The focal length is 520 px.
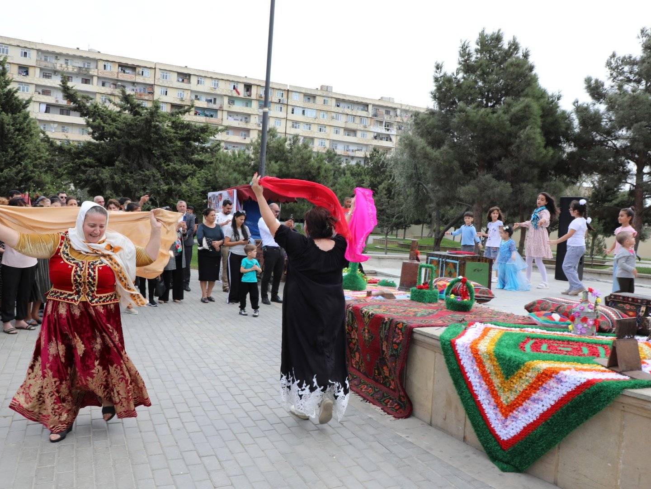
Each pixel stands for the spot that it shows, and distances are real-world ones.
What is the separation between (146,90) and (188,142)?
152 feet

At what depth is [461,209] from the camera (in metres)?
28.2

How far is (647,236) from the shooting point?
23032 mm

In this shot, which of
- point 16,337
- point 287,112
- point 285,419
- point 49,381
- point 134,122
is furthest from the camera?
point 287,112

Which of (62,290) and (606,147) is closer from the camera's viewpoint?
(62,290)

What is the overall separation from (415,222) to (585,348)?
35273 mm

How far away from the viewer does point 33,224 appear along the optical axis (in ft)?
14.0

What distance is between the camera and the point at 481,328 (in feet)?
15.3

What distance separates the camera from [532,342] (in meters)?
4.19

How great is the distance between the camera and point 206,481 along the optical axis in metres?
3.45

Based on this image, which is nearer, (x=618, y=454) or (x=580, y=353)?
(x=618, y=454)

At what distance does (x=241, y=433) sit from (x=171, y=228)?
224 centimetres

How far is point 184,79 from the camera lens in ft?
215

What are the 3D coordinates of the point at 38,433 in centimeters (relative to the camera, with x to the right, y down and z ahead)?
(-224, 148, 409)

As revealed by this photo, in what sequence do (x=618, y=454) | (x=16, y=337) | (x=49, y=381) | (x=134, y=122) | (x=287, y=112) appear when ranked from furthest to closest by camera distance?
(x=287, y=112) > (x=134, y=122) > (x=16, y=337) > (x=49, y=381) > (x=618, y=454)

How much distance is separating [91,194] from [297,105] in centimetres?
5310

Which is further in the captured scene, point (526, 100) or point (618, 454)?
point (526, 100)

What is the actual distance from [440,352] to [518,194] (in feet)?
64.2

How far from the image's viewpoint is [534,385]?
3517mm

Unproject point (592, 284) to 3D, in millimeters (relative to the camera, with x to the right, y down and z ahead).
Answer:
(6535, 968, 12693)

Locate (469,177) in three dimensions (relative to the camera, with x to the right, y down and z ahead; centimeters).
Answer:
(658, -304, 2372)

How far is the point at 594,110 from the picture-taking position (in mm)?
21870

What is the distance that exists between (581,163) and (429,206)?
22.9 feet
